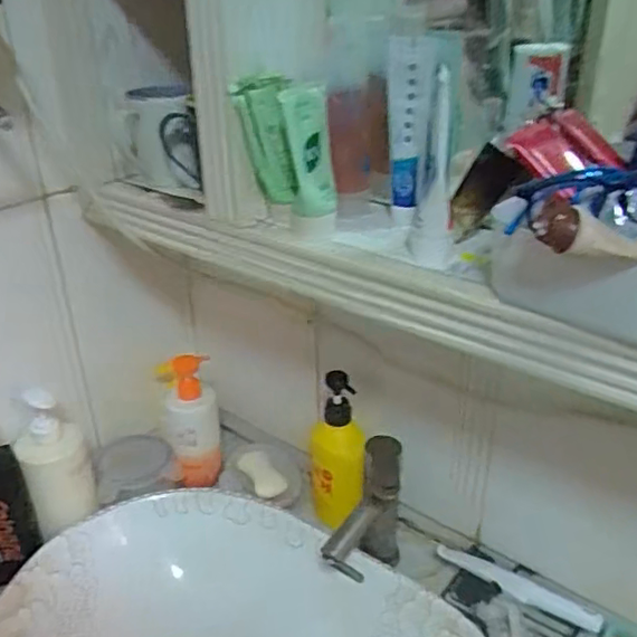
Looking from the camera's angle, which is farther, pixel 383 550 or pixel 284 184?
pixel 383 550

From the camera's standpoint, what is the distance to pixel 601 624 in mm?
731

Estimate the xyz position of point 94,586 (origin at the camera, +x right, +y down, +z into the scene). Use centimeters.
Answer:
(-26.5, 31.7, 79.1)

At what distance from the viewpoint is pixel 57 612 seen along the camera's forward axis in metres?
0.767

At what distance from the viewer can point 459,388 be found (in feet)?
2.450

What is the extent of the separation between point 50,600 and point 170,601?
0.135 metres

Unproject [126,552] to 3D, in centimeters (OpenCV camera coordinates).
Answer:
(-23.5, 28.7, 81.8)

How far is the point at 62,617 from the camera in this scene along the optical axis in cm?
76.5

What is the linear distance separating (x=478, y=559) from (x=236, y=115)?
1.883 feet

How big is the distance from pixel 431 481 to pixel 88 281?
0.503 metres

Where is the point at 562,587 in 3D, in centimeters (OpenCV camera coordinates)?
(27.6, 30.3, 75.4)

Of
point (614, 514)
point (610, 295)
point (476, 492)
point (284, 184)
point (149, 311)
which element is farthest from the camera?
point (149, 311)

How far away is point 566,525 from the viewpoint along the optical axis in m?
0.739

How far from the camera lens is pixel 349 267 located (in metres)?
0.589

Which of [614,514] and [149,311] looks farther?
[149,311]

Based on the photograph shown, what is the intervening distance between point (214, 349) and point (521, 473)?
43.4 centimetres

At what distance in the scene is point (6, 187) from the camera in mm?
747

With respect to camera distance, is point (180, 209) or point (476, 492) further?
point (476, 492)

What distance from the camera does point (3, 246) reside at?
764 millimetres

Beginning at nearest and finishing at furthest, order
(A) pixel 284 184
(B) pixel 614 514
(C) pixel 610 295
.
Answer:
(C) pixel 610 295
(A) pixel 284 184
(B) pixel 614 514

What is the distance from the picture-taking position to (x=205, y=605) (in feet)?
2.601

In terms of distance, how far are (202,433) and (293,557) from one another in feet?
0.781

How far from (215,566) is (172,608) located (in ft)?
0.220
